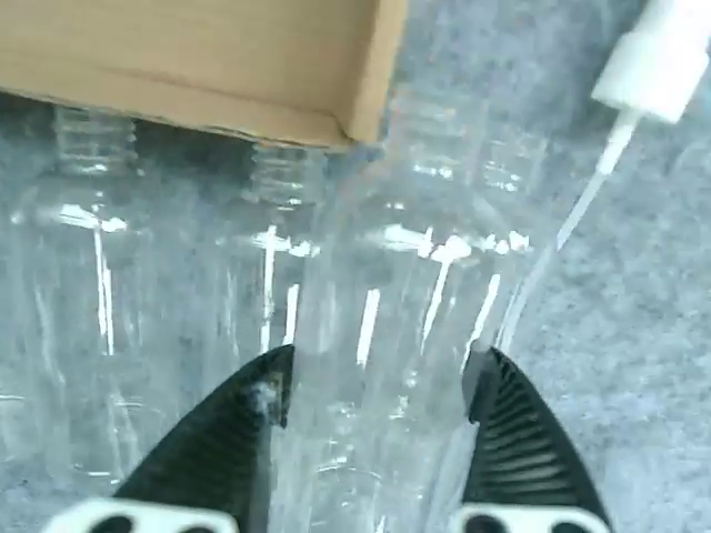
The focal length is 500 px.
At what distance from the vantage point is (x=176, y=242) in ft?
0.538

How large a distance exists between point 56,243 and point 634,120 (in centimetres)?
18.4

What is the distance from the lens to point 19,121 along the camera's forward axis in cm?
15.1

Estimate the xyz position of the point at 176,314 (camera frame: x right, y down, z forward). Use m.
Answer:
(-0.066, 0.017, 0.174)

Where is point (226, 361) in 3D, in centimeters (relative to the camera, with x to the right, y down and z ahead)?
(-5.1, 3.4, 18.1)

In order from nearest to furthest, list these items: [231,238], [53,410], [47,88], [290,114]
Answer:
1. [47,88]
2. [290,114]
3. [231,238]
4. [53,410]

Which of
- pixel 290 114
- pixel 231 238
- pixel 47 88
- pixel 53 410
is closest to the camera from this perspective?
pixel 47 88

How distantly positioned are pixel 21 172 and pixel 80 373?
0.074 meters

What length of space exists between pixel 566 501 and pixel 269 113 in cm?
11.0

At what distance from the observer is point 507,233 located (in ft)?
0.522

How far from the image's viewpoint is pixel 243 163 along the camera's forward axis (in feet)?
0.505

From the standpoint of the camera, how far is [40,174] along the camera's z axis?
15.7 centimetres

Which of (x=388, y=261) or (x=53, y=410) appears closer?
(x=388, y=261)

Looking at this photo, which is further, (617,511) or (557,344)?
(617,511)

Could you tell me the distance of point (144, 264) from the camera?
6.59 inches

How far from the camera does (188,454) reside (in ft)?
0.280

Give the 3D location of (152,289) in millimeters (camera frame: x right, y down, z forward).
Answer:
(-73, 8, 170)

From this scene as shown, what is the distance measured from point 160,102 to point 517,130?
0.098 meters

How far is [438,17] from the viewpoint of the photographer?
0.137 m

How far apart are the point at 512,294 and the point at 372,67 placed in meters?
0.095

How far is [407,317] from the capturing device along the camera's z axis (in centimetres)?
16.1

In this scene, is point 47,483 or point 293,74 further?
point 47,483
